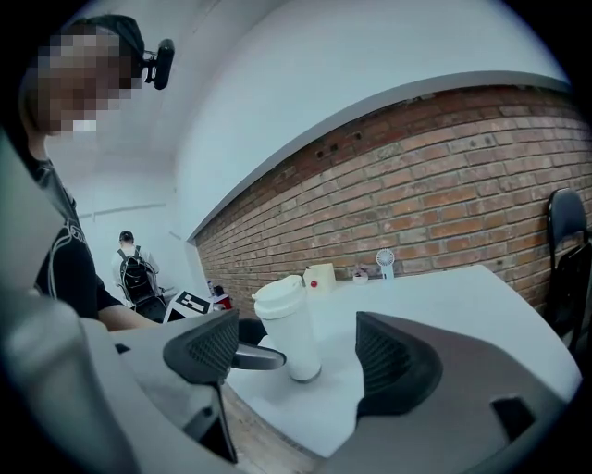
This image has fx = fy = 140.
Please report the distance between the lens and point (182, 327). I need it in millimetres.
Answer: Roughly 52 millimetres.
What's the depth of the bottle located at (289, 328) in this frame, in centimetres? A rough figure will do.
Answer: Roughly 19 centimetres.
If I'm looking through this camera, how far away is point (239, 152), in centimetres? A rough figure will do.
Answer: Roughly 74 centimetres.
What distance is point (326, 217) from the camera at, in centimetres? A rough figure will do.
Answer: Roughly 65 centimetres.
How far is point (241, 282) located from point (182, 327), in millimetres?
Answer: Roughly 1336 millimetres.
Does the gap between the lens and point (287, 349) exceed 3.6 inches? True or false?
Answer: True.
